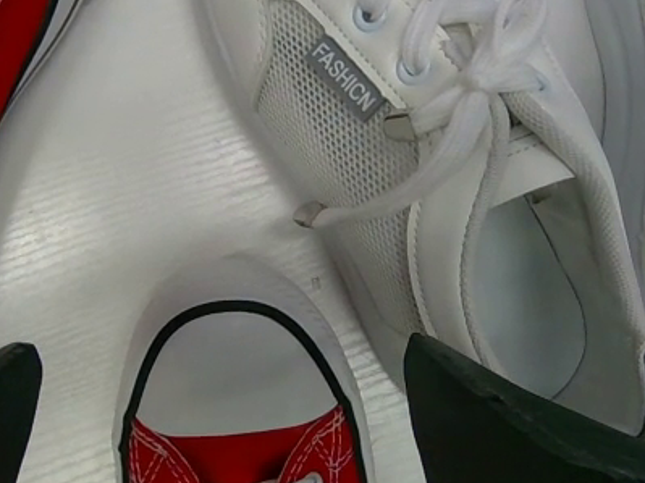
Input: From the camera's view, is the claim 'the white sneaker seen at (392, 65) is not right of the red shoe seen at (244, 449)' mistaken?
1: no
2: yes
Output: 2
Input: Which horizontal direction in the camera image points from the white sneaker toward the red shoe: left or right?
1: right
2: left
Output: 2
